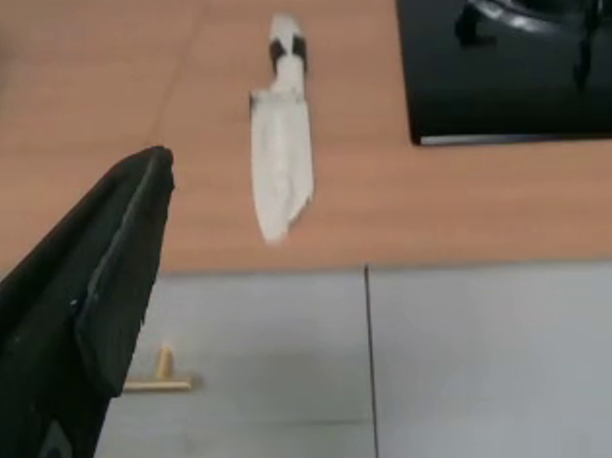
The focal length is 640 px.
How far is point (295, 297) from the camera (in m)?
0.47
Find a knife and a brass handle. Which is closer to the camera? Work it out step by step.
Knife: pixel (277, 104), depth ≈ 45.5 cm
Brass handle: pixel (164, 382), depth ≈ 53.7 cm
Comparison: 45.5 < 53.7
Closer to the camera: knife
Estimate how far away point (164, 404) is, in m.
0.58
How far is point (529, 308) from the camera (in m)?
0.46
